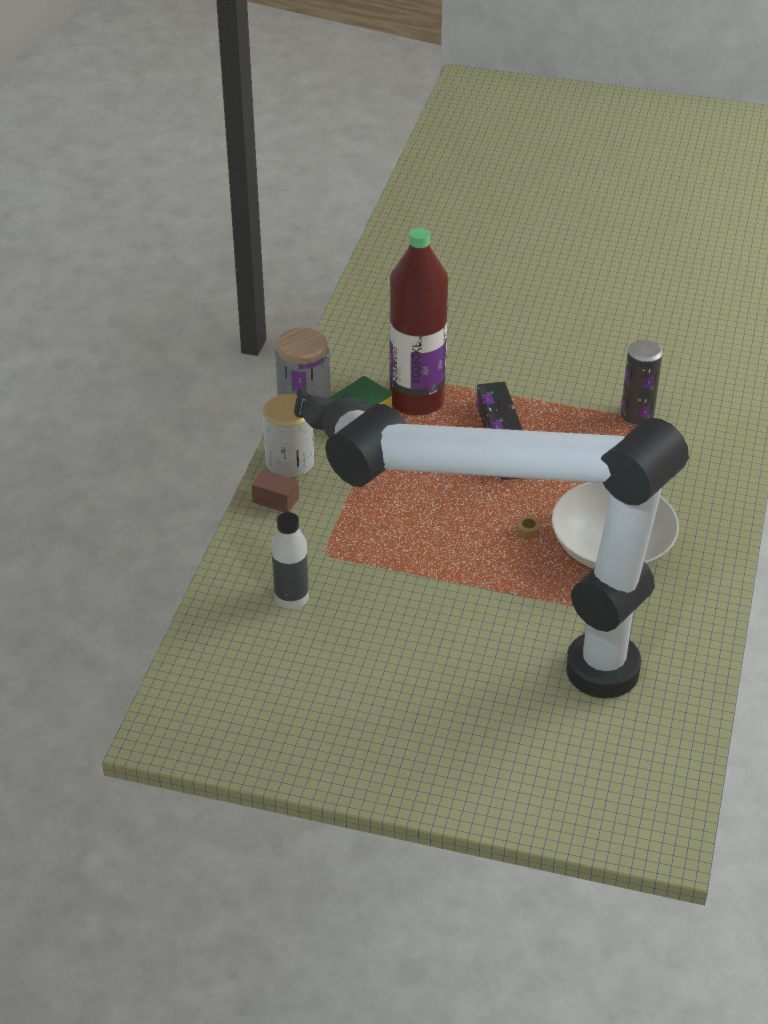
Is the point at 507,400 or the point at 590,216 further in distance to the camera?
the point at 590,216

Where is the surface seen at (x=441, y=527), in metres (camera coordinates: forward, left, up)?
(2.526, -0.084, -0.023)

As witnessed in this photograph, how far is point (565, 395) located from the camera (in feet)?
9.034

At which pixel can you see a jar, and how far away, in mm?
(303, 363), 2625 mm

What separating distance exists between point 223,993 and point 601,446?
4.244 feet

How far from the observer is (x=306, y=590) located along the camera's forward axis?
2.400m

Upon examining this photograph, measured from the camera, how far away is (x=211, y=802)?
312.7 centimetres

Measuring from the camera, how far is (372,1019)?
9.197ft

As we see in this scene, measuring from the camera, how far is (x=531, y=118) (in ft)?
11.127

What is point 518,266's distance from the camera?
3018mm

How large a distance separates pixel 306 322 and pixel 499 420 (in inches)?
64.18

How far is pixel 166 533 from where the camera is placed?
364.9 centimetres

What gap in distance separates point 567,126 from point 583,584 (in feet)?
4.803

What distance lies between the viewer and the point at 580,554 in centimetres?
241.3

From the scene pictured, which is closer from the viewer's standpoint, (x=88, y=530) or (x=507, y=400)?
(x=507, y=400)

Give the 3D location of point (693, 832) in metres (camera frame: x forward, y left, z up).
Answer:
(2.123, -0.381, -0.395)

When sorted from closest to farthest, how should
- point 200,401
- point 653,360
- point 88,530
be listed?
point 653,360, point 88,530, point 200,401

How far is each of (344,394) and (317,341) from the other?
101 mm
